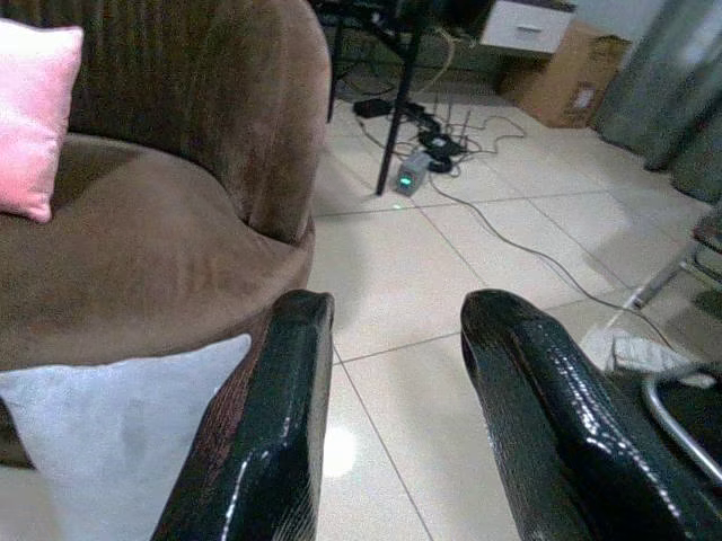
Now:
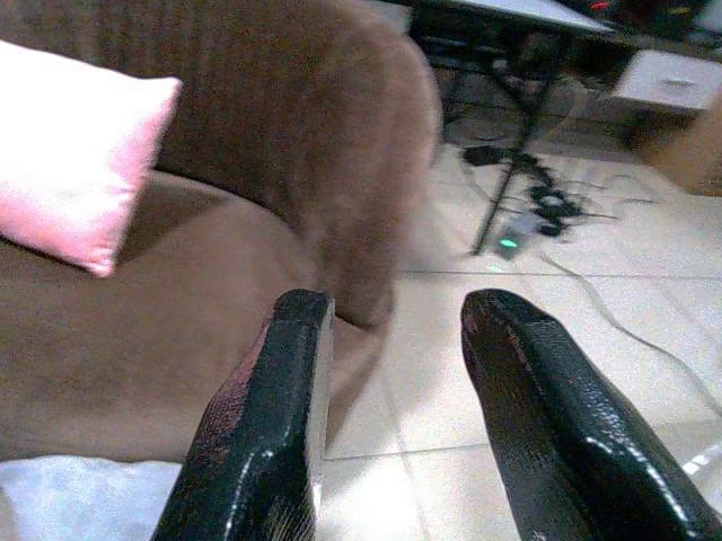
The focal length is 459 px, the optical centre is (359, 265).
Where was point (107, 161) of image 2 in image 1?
[26, 110]
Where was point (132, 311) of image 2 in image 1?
[80, 247]
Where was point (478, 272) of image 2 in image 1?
[384, 209]
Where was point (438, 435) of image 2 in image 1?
[367, 343]
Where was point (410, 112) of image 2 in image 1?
[304, 48]
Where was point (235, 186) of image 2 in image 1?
[148, 139]
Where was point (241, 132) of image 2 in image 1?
[148, 85]
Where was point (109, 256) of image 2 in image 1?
[46, 201]
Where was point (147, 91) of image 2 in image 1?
[50, 41]
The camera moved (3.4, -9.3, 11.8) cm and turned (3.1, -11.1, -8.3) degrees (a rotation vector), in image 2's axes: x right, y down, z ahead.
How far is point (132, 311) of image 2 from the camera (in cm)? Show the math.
Same point in image 1: (80, 247)
Lens distortion: small
Without the rotation = (80, 247) rotated by (-3.1, 11.1, 8.3) degrees = (194, 242)
Shift in y = 242 - 311 = -69 px
Pixels from centre = 242 - 265 = -23 px
Depth = (focal length * move down - pixels from centre * move ahead) / shift = (459 * (-9.3) - (-23) * 11.8) / (-69) = (-4268.7 - (-271.4)) / (-69) = -3997.3 / (-69) = 57.9 cm
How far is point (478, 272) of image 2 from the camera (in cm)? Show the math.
Same point in image 1: (384, 209)
Lens distortion: small
Without the rotation = (384, 209) rotated by (-3.1, 11.1, 8.3) degrees = (481, 244)
Shift in y = 244 - 272 = -28 px
Pixels from centre = 244 - 265 = -21 px
Depth = (focal length * move down - pixels from centre * move ahead) / shift = (459 * (-9.3) - (-21) * 11.8) / (-28) = (-4268.7 - (-247.8)) / (-28) = -4020.9 / (-28) = 143.6 cm
